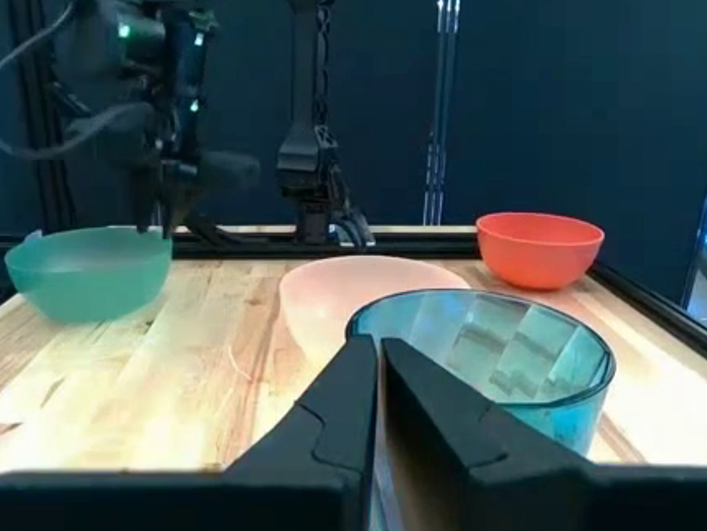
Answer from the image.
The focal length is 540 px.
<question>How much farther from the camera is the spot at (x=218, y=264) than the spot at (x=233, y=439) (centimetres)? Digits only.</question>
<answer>35.9</answer>
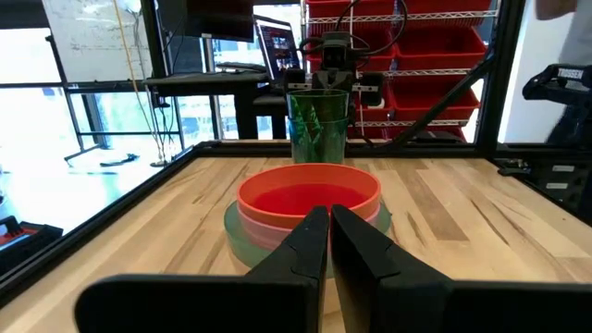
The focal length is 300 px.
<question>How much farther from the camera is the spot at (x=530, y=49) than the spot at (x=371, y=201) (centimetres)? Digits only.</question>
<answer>196.5</answer>
